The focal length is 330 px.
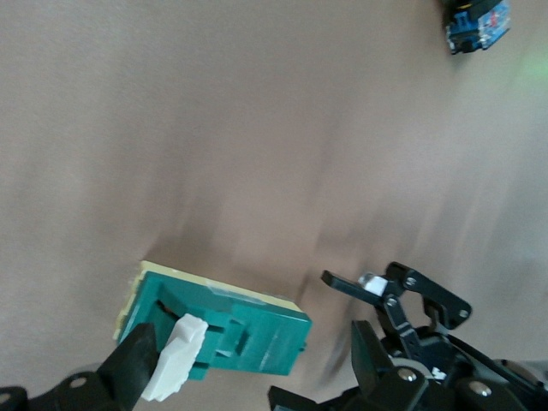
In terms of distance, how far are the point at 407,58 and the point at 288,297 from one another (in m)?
0.208

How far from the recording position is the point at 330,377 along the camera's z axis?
0.292m

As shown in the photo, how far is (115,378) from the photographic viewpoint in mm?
113

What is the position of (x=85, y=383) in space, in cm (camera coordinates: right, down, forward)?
(-5.9, 5.5, 10.2)

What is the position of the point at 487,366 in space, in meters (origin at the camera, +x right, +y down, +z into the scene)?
(0.148, 0.112, 0.230)

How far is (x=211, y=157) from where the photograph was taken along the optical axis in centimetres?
20.4

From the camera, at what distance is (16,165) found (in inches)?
6.31

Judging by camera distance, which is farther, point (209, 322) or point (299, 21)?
point (299, 21)

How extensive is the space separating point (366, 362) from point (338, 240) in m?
0.146

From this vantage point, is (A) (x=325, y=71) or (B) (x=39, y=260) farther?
(A) (x=325, y=71)

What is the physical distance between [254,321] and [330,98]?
15.9 cm

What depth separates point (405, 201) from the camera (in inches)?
11.43

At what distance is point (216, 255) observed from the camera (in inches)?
8.60

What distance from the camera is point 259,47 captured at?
203 millimetres

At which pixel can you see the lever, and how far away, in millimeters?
[175,354], 138 millimeters

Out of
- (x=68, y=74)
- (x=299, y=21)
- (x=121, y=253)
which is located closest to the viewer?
(x=68, y=74)

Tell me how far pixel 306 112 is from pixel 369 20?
0.083 metres

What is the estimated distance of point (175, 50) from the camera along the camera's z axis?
18.2 cm
